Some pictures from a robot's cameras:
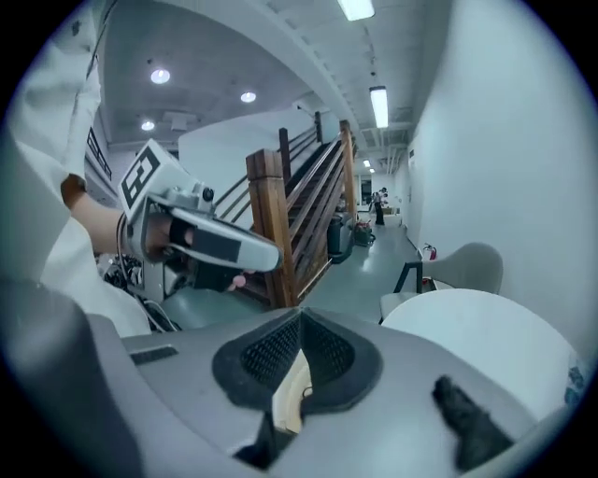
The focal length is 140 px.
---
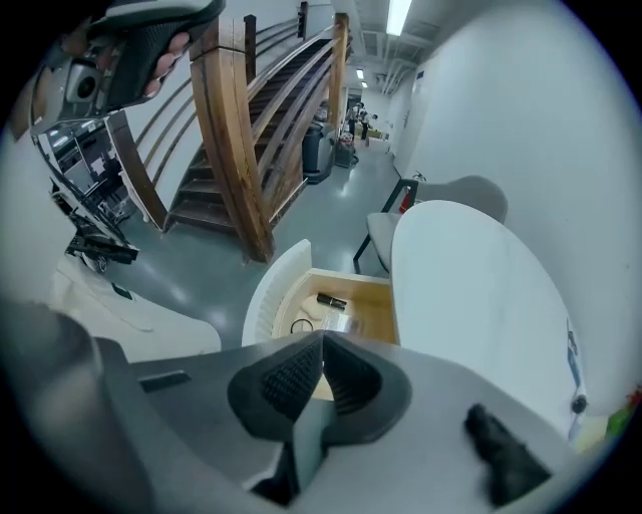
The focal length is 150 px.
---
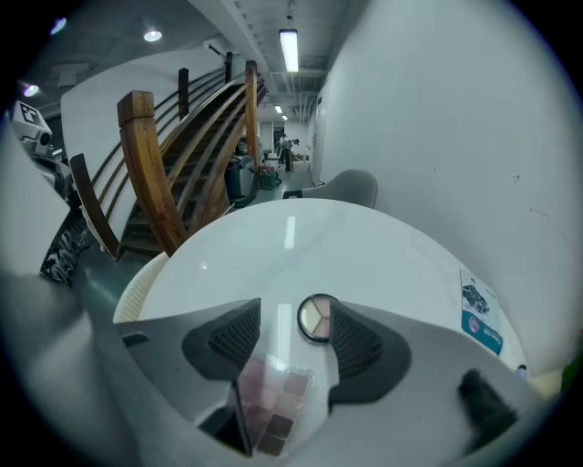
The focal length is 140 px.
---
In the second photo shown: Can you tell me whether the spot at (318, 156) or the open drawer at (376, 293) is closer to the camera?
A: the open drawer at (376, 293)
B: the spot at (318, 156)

A: the open drawer at (376, 293)

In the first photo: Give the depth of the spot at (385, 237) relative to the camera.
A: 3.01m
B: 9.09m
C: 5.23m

A: 3.01m

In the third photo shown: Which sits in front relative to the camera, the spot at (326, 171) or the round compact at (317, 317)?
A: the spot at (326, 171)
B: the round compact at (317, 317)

B: the round compact at (317, 317)

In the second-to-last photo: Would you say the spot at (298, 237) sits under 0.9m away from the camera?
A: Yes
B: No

B: No

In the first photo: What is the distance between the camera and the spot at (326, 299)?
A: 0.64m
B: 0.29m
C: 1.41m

C: 1.41m

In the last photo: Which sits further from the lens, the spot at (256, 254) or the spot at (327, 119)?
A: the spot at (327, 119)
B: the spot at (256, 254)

A: the spot at (327, 119)

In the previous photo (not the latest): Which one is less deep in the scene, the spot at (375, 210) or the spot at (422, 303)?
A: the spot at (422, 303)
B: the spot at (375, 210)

A: the spot at (422, 303)

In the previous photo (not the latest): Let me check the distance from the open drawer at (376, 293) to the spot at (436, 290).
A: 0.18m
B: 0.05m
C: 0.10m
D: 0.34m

A: 0.18m

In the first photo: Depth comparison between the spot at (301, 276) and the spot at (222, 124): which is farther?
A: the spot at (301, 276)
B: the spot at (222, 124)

B: the spot at (222, 124)

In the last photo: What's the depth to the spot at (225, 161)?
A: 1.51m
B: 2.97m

A: 1.51m

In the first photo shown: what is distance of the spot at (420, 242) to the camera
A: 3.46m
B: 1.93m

B: 1.93m

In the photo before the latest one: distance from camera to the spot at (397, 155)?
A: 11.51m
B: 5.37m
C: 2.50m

C: 2.50m

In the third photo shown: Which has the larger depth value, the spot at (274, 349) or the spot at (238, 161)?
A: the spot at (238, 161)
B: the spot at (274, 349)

A: the spot at (238, 161)

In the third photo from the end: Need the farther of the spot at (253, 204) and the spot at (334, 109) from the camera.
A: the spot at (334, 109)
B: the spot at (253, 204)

A: the spot at (334, 109)

